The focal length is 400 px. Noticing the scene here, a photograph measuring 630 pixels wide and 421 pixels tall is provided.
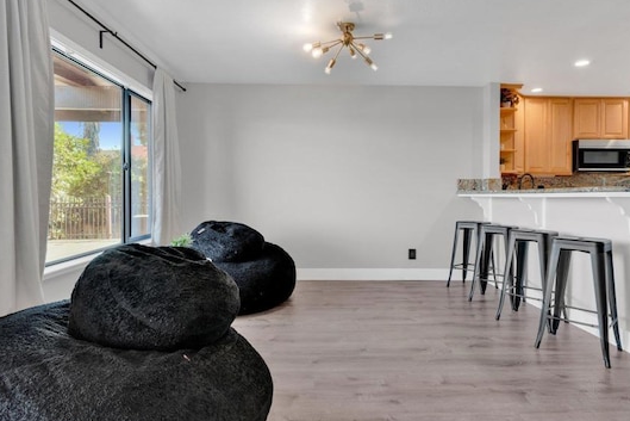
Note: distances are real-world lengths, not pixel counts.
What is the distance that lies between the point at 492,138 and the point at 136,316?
14.6 feet

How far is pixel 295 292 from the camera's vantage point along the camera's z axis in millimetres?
4228

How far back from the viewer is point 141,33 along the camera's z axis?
3.35 metres

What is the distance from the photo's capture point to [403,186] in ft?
16.0

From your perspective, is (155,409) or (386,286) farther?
(386,286)

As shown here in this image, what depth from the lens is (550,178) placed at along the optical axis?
17.8 ft

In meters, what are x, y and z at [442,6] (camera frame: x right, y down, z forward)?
(0.90, -1.44, 2.81)

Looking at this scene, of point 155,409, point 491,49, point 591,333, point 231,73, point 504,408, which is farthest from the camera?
point 231,73

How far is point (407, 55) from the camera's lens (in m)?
3.81

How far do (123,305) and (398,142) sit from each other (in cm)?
405

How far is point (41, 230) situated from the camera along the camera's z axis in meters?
2.27

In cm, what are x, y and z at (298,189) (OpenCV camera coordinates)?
(-20, -26, 488)

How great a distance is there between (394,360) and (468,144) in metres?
3.30

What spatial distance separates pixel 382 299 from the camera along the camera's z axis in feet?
12.9

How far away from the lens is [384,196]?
16.0 ft

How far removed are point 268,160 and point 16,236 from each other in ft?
10.1

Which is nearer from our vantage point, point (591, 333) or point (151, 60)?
point (591, 333)

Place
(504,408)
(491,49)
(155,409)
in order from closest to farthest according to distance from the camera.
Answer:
(155,409) → (504,408) → (491,49)

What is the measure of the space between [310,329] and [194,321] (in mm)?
1726

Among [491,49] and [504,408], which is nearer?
[504,408]

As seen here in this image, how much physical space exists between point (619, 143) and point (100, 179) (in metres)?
6.16

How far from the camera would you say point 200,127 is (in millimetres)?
4842

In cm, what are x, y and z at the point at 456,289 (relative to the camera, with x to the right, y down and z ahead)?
(156, 87, 438)
